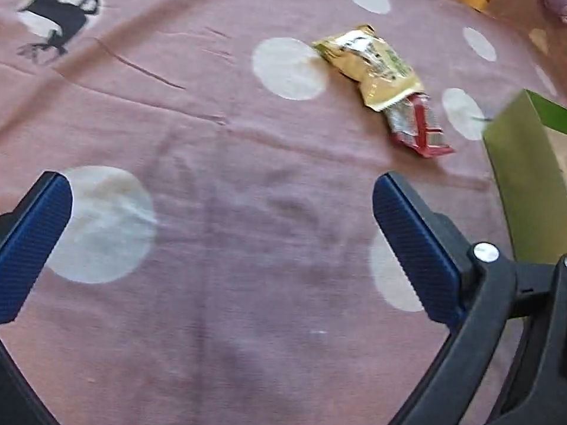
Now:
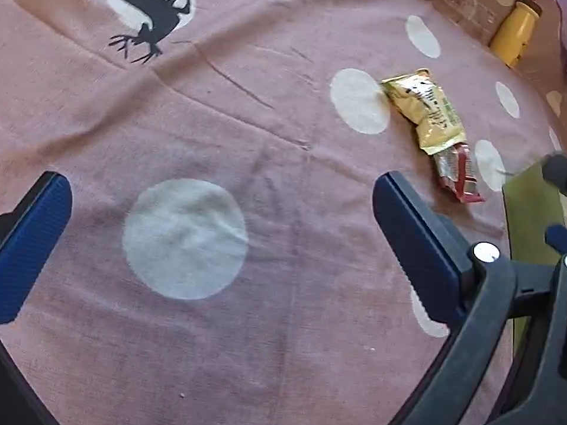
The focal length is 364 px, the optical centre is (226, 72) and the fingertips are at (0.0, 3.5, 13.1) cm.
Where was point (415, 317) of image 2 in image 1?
[381, 294]
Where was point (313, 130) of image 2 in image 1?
[232, 104]
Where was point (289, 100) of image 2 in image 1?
[202, 79]
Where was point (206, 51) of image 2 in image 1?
[110, 44]
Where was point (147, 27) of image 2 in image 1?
[56, 33]
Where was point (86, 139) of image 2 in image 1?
out of view
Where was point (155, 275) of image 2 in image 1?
[60, 260]
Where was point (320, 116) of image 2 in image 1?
[239, 89]
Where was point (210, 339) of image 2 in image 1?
[119, 324]
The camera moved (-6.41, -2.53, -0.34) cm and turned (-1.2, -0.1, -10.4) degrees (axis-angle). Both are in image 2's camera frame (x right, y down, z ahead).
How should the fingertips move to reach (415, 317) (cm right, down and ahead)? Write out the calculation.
Match in image 1: (381, 294)
Lens distortion: too large to triangulate
Estimated depth: about 18.5 cm
Right of the camera: about 13.2 cm
Down from the camera: about 17.0 cm
Offset = (right, down, depth) - fingertips = (13.2, 17.0, 18.5) - (0.0, 3.5, 13.1) = (13.2, 13.5, 5.4) cm
Between the fingers? no
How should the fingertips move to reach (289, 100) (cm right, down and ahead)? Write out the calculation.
Match in image 1: (202, 79)
Lens distortion: small
With the camera's turn undone = (202, 79) rotated by (1.2, 0.1, 10.4) degrees = (202, 67)
Parallax in x = 202 - 289 = -87 px
Pixels from centre = 202 - 226 = -24 px
Depth = (focal length * move right - pixels from centre * move ahead) / parallax = (364 * (-6.41) - (-24) * (-0.34)) / (-87) = (-2333.24 - 8.16) / (-87) = -2341.4 / (-87) = 26.9 cm
Right of the camera = (x - centre x) * depth / focal length = (289 - 226) * 26.9 / 364 = 4.7 cm
Down from the camera = (y - centre y) * depth / focal length = (100 - 72) * 26.9 / 364 = 2.1 cm
Offset = (right, down, depth) - fingertips = (4.7, 2.1, 26.9) - (0.0, 3.5, 13.1) = (4.7, -1.4, 13.8) cm
Between the fingers? no
